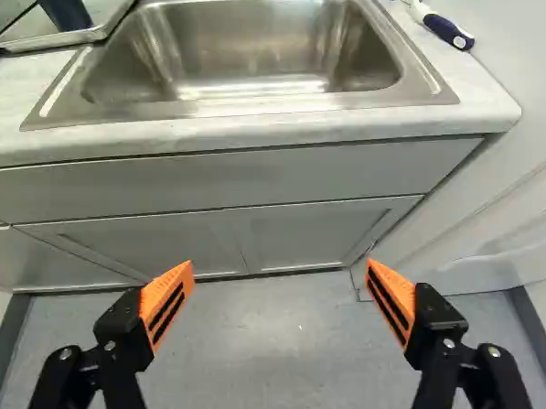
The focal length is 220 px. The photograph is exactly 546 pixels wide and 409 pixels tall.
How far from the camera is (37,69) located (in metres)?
0.393

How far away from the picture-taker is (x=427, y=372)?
0.087m

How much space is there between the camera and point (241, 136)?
1.012 ft

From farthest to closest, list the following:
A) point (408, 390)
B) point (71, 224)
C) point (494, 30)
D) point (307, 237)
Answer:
point (408, 390) > point (307, 237) > point (71, 224) > point (494, 30)

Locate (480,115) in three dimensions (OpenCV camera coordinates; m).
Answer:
(0.299, -0.128, 0.310)

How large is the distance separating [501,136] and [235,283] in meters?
0.976

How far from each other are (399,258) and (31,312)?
1.503 m

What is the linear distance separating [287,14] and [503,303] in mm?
1479

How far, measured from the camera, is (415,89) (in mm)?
334

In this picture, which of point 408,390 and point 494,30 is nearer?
point 494,30

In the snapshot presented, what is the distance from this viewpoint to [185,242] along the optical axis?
60.6 centimetres

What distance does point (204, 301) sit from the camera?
37.80 inches

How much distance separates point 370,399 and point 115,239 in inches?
40.49

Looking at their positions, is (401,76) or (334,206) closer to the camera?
(401,76)

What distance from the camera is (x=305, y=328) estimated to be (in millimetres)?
902

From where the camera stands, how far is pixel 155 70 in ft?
1.712

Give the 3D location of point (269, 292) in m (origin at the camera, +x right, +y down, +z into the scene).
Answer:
(-0.017, 0.402, 0.981)
